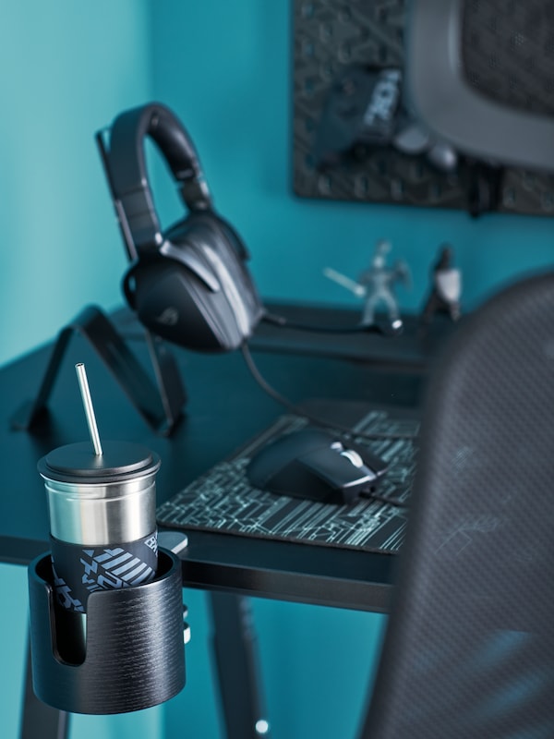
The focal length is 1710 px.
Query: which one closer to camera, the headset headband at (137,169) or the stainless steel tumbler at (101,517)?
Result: stainless steel tumbler
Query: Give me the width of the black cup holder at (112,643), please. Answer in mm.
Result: 105
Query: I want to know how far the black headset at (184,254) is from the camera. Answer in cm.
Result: 144
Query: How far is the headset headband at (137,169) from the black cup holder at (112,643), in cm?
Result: 46
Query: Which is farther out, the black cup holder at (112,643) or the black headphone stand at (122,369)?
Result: black headphone stand
